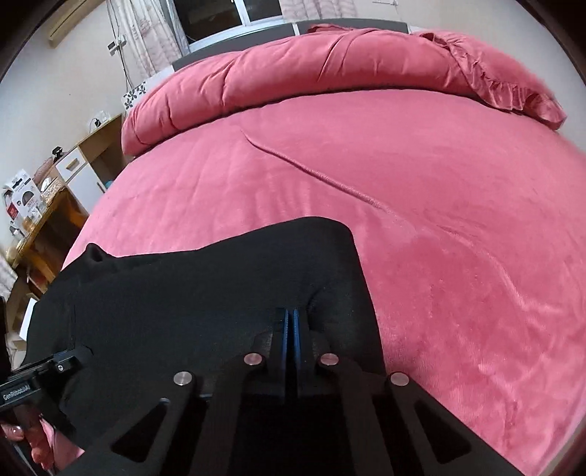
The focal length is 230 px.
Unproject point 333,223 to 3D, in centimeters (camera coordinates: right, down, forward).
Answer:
(2.8, -2.0, 14.6)

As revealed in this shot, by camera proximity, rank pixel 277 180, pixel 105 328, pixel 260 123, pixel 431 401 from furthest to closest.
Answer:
pixel 260 123 → pixel 277 180 → pixel 105 328 → pixel 431 401

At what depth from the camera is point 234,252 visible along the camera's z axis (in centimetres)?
14.5

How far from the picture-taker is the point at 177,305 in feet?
0.414

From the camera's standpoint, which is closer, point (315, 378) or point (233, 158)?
point (315, 378)

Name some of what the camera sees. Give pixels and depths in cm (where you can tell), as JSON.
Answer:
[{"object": "frilled pillow", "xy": [513, 91]}, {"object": "black pants", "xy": [190, 311], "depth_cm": 12.3}, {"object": "rolled pink duvet", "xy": [293, 73], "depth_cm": 42.1}]

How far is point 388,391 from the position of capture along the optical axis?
0.059 meters

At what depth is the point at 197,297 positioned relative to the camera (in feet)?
0.418

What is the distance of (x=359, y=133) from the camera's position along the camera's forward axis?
10.74 inches

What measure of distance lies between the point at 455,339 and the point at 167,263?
0.203 meters

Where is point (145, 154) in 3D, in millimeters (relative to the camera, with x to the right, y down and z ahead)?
(-461, -315, 548)

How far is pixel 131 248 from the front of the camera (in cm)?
23.0

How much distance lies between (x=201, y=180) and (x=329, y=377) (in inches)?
11.42

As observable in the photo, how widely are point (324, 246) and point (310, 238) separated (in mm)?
10

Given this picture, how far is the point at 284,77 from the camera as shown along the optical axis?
1.406 ft

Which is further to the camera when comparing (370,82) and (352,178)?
(370,82)

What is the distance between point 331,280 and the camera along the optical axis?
0.122 metres

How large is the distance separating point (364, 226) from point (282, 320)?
104 millimetres
